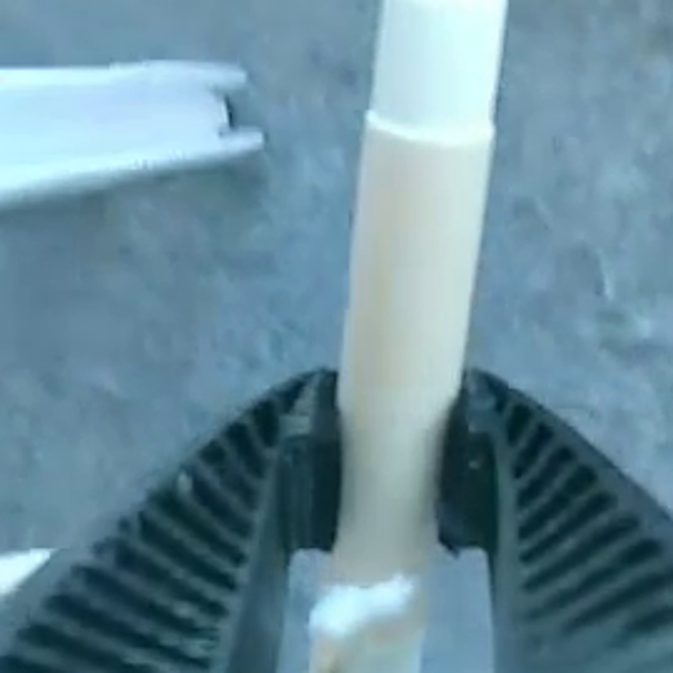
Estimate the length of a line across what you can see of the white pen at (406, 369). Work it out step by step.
Real span ≈ 1.3 cm
Opposite edges: (341, 361), (462, 376)
Apparent span = √((462 − 341)² + (376 − 361)²) = 122 px
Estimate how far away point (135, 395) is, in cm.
24.8
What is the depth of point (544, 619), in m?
0.09
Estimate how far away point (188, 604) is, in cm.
9.2
